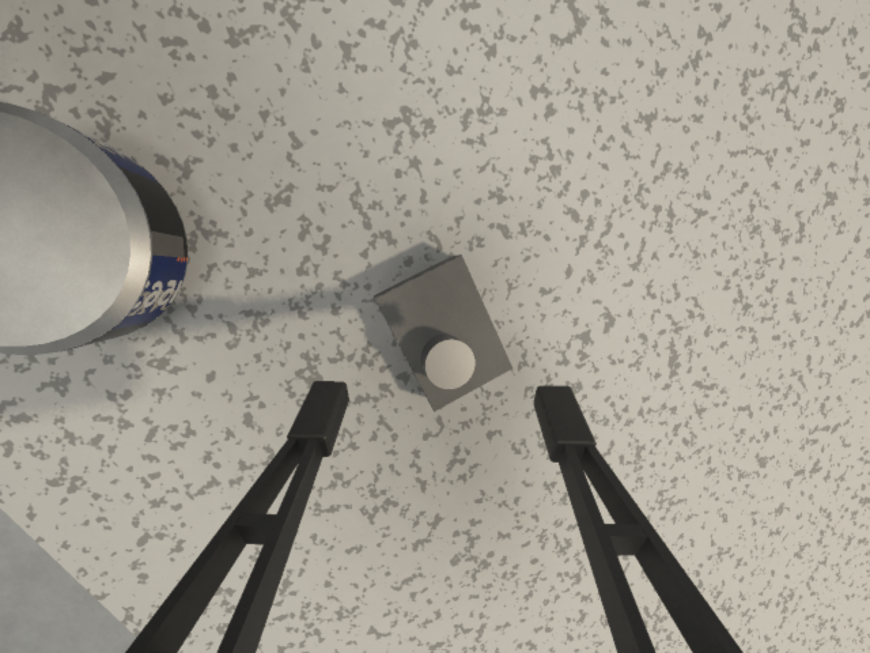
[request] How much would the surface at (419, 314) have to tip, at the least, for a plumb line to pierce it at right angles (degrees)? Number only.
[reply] 0
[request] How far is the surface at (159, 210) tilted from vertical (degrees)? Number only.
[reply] 0
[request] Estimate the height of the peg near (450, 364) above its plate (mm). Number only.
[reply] 13
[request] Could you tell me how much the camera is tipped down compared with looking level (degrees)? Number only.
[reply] 76
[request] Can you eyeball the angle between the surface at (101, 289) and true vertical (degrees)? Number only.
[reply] 90
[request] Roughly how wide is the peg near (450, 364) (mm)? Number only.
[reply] 23
